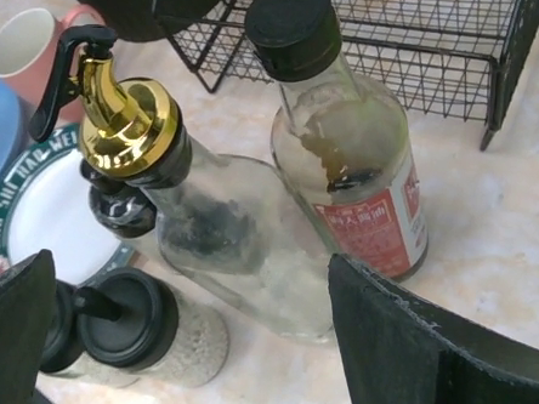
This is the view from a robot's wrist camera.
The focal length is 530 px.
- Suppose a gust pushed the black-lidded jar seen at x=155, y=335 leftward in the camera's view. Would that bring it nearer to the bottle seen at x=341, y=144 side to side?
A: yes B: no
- B: no
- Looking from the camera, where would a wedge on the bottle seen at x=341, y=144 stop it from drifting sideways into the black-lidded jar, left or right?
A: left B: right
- A: left
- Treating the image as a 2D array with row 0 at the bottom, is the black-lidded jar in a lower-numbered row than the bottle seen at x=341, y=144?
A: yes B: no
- A: yes
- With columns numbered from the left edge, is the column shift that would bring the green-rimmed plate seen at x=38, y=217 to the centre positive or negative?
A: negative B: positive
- B: positive
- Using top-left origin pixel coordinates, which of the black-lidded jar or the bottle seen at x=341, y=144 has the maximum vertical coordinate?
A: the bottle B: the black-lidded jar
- B: the black-lidded jar
